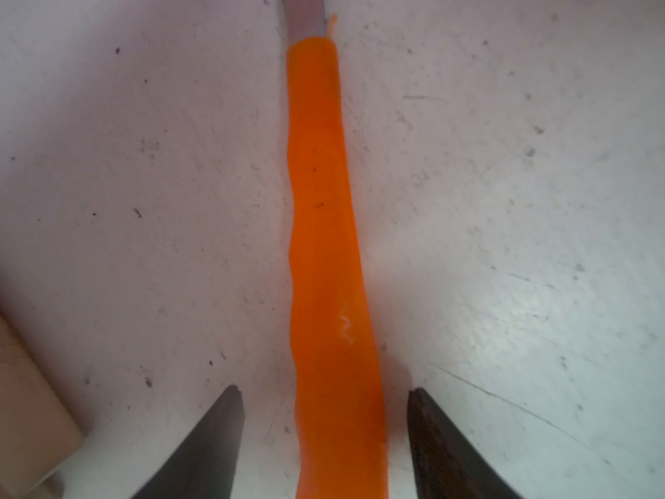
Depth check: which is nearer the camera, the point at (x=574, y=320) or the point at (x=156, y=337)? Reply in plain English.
That's the point at (x=574, y=320).

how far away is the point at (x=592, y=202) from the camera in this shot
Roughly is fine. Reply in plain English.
It's roughly 3 inches from the lens.

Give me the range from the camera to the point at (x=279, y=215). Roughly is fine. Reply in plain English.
The camera is 4 inches from the point at (x=279, y=215).

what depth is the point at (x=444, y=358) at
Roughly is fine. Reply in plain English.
Roughly 4 inches.

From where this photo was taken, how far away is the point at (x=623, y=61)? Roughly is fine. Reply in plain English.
Estimated at 3 inches.

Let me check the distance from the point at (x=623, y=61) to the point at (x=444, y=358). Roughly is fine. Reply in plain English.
I get 4 inches.

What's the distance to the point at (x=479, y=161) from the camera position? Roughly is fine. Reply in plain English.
Roughly 3 inches.

